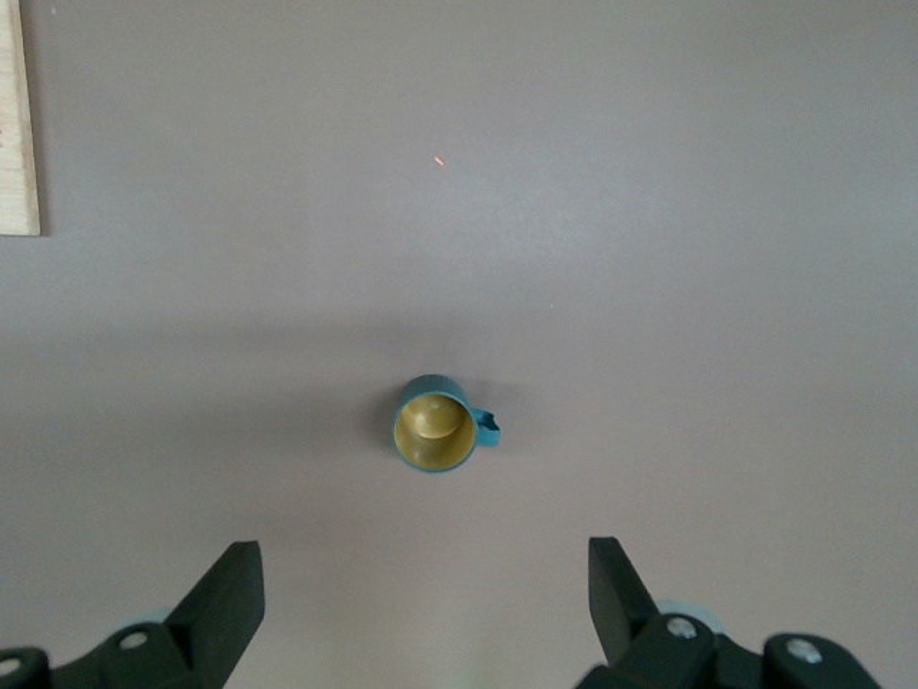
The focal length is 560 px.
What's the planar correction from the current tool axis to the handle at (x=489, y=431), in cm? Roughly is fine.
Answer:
right 4; down 7
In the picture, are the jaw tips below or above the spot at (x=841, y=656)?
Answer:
above
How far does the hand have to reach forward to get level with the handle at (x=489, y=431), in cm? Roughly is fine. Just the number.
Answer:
39
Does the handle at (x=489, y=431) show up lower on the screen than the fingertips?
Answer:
no
